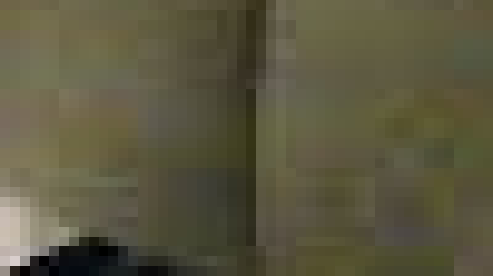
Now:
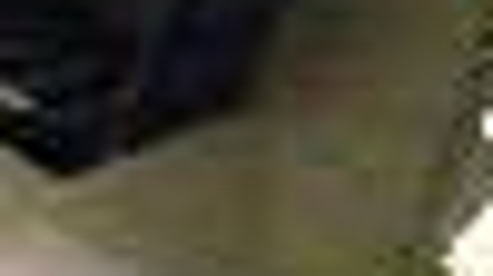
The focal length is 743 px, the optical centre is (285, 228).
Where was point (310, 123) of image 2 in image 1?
out of view
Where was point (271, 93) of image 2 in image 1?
out of view
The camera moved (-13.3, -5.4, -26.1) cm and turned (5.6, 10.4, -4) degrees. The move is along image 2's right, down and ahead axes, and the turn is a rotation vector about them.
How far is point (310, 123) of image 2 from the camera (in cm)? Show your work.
Match in image 1: out of view, so can't triangulate
Depth: about 48.2 cm
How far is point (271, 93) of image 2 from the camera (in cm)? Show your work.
Match in image 1: out of view, so can't triangulate
Depth: about 48.9 cm
